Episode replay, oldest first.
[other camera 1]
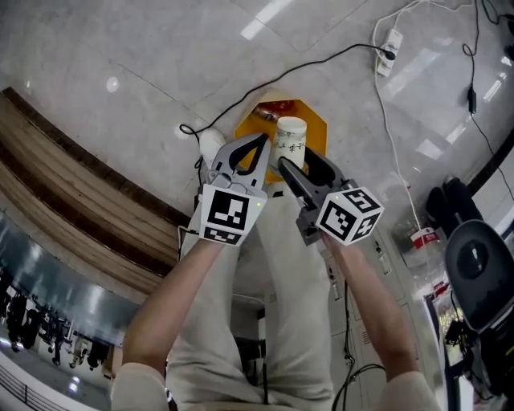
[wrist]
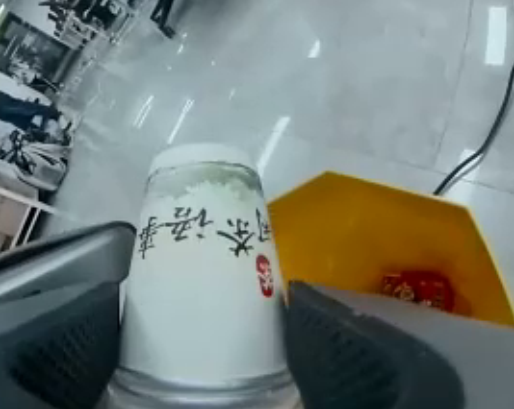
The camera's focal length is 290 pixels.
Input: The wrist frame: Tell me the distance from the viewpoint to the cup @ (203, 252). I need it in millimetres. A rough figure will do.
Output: 94mm
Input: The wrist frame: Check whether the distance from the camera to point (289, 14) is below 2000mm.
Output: Yes
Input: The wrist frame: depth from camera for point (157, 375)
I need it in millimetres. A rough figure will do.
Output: 79mm
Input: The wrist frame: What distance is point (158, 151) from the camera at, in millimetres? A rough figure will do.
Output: 1049mm
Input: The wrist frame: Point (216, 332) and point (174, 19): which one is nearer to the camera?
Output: Point (216, 332)
